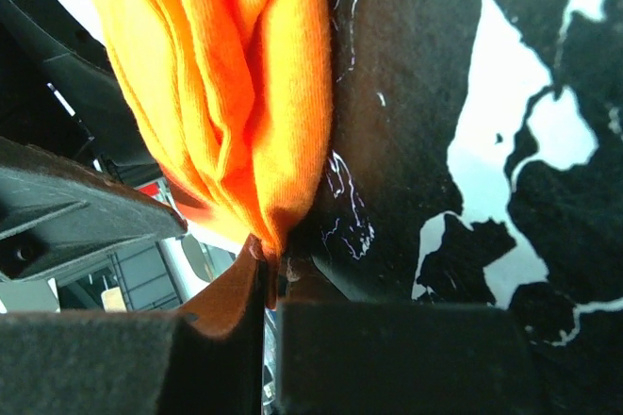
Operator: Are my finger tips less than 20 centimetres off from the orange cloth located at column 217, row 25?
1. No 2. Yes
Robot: 2.
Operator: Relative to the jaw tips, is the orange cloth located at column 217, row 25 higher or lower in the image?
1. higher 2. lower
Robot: 1.
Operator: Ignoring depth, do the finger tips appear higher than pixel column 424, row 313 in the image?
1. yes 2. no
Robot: 1.
